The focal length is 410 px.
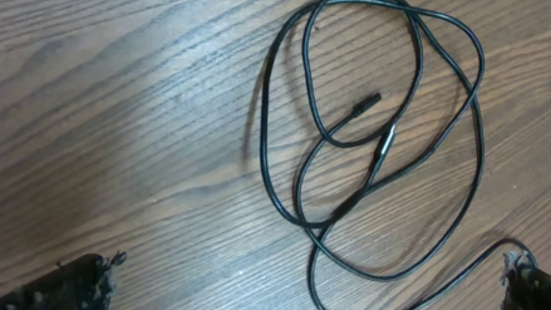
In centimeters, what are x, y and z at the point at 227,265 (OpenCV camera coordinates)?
(-3.6, 8.5, 32.4)

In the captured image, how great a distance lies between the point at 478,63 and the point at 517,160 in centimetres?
11.1

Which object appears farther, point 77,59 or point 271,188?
point 271,188

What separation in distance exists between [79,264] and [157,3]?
235 mm

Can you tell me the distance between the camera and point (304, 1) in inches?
12.28

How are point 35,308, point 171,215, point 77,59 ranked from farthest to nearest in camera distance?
point 171,215, point 77,59, point 35,308

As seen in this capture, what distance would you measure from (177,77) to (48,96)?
3.21 inches

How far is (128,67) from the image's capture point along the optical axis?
0.936 feet

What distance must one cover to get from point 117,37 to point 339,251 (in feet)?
0.784

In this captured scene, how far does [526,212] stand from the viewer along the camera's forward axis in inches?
16.02

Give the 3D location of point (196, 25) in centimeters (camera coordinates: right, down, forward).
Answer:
(-5.6, -9.2, 29.3)

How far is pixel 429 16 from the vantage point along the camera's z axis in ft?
1.128

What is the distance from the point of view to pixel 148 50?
28.7cm

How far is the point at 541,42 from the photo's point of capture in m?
0.384

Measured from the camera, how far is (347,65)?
329 millimetres

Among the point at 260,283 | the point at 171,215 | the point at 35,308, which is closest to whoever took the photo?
the point at 35,308

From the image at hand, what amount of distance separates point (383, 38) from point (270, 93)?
0.110 meters

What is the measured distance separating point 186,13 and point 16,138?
13.6 centimetres

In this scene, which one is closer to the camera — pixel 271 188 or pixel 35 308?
pixel 35 308

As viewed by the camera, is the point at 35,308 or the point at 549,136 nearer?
the point at 35,308

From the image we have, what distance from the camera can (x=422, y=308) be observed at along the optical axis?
0.383 m

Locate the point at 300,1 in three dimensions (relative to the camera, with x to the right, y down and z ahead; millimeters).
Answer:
(20, -119, 311)

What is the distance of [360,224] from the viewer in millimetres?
352
